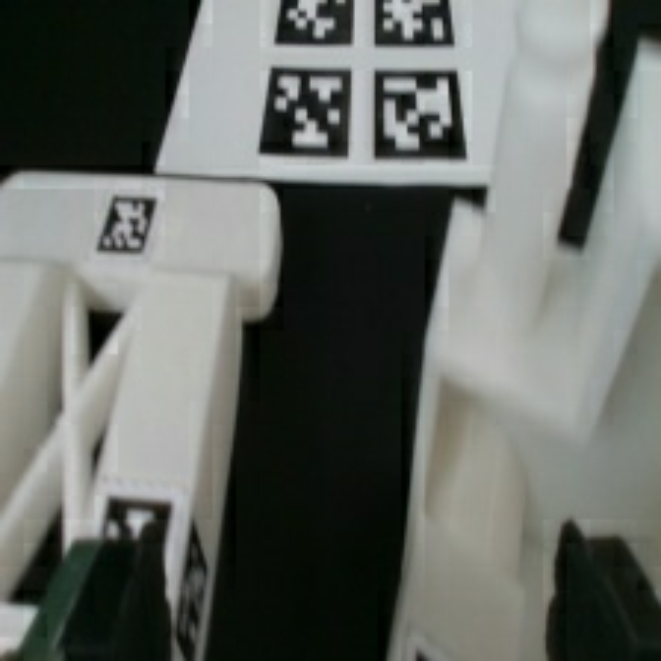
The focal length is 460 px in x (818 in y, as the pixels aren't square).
### Which one is less deep in the scene, point (x=181, y=146) or point (x=624, y=290)?
point (x=624, y=290)

### Distance of point (x=249, y=408) relative to point (x=317, y=196)?
78 millimeters

### What's the depth of point (x=317, y=196) in this frame?
234 millimeters

